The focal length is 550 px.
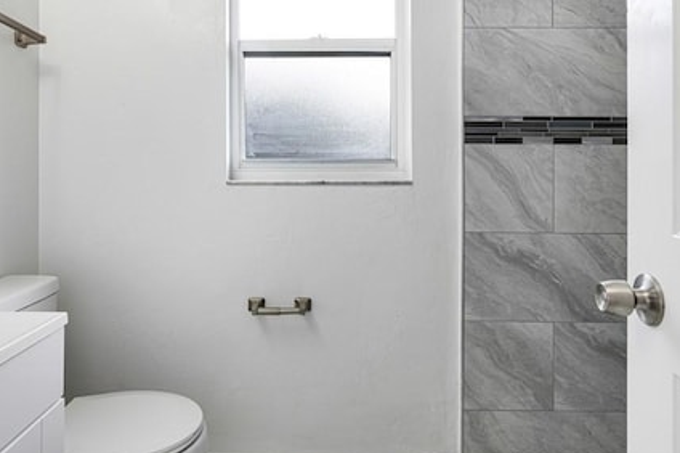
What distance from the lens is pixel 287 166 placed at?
1.93m

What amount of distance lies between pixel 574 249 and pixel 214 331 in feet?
4.06

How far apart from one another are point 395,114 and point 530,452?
1.22 metres

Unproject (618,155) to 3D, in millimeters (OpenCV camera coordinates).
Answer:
(911, -239, 1878)

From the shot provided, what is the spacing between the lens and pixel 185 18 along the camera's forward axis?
178 centimetres

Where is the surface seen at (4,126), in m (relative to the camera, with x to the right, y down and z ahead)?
(-1.04, -0.31, 1.58)

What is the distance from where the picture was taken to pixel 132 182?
1810 millimetres

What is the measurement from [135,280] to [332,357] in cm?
73

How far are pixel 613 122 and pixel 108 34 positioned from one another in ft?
5.63

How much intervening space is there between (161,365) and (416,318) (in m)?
0.89

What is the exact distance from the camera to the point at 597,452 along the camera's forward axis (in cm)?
192

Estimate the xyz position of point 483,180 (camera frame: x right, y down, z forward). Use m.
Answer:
(0.47, -0.15, 1.85)

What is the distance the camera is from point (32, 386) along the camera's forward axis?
91 centimetres

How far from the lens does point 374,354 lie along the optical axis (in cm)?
189

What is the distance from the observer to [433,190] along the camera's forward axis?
6.15 feet

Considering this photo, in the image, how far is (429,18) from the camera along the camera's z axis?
1.84m

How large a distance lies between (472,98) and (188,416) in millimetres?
1306

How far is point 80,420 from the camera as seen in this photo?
142 centimetres
